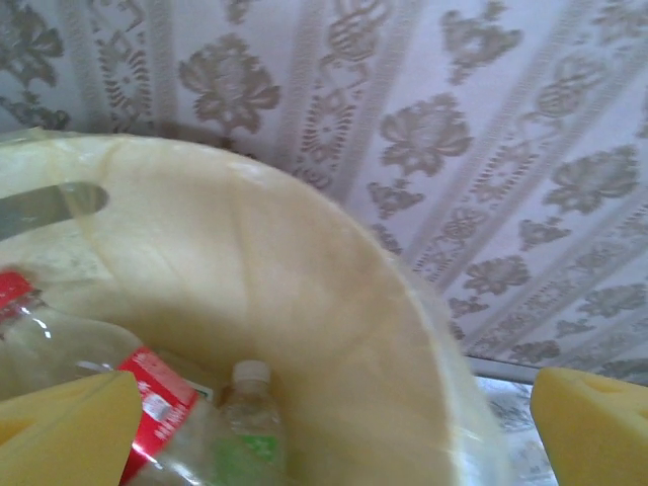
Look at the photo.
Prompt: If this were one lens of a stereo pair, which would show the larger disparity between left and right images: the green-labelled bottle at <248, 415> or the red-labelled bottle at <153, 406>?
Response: the red-labelled bottle

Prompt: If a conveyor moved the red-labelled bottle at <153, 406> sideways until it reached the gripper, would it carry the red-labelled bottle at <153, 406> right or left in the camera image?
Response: right

